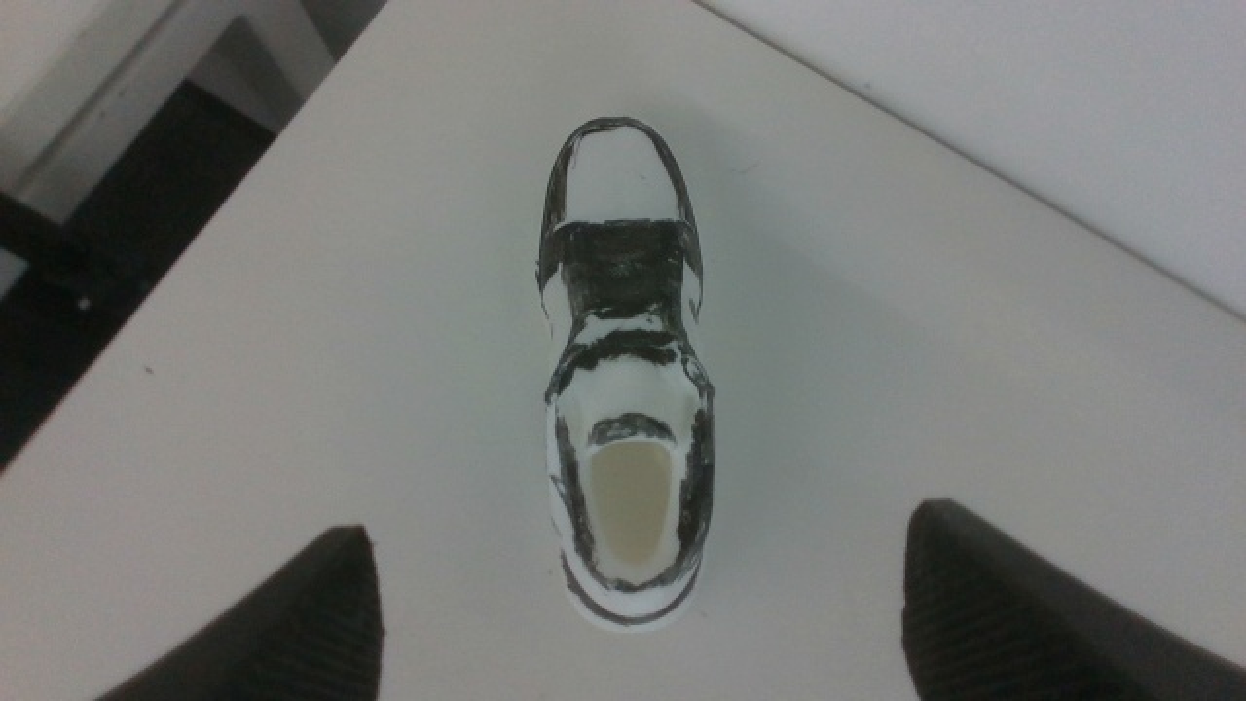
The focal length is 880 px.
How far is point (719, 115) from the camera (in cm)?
34.7
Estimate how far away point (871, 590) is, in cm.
30.5
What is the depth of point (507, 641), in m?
0.296
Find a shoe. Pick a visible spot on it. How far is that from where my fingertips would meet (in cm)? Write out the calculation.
Where the fingertips would meet: pixel (652, 580), depth ≈ 11.9 cm
Shoe: pixel (629, 396), depth ≈ 23.3 cm
Forward = object depth − fingertip depth = 23.3 − 11.9 = 11.4 cm
Right of the fingertips ≈ -0.2 cm
Down from the fingertips ≈ -1.9 cm
Straight-line distance = √(forward² + right² + down²) = √(11.4² + (-0.2)² + (-1.9)²) = 11.6 cm
